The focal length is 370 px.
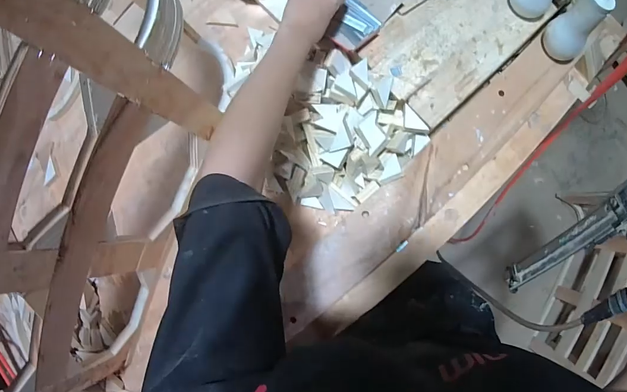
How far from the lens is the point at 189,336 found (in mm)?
197

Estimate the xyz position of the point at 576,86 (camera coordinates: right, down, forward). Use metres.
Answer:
(0.468, -0.188, 0.509)

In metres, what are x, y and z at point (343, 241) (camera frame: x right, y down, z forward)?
(0.042, 0.065, 0.516)

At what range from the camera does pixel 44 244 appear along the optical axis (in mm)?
301

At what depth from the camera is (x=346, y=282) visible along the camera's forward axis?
1.657 feet

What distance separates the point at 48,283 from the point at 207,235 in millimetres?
244

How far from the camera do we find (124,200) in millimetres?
628

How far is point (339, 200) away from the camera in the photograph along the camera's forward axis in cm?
54.0

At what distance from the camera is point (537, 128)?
1.715 feet

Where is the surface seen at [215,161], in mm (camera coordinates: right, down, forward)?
(-83, -28, 300)

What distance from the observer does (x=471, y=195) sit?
0.537m

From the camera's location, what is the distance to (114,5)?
0.668 meters

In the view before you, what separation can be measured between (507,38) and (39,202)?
986mm

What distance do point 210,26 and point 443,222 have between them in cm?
52.1

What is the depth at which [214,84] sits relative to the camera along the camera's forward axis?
56.4 centimetres
